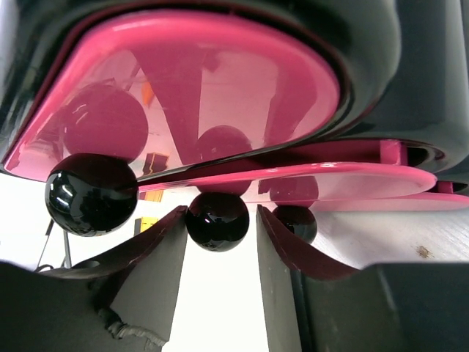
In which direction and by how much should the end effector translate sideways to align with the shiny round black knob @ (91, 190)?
Roughly 1.6 in to the left.

